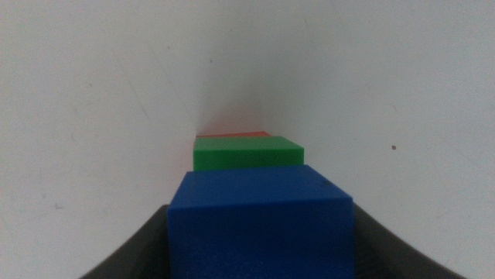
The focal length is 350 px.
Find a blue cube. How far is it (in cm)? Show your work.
Position in the image: (259, 225)
Opposite edges: (167, 222), (353, 222)
Size in pixels = 353 − 167 = 186 px
Physical size ≈ 5.4 cm
Depth = focal length × physical size ÷ size in pixels = 350 × 5.4 ÷ 186 = 10.2 cm
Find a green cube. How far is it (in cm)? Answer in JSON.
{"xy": [246, 153], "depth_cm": 17.7}
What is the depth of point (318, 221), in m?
0.107
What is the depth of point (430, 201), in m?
0.275
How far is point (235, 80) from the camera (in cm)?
24.6
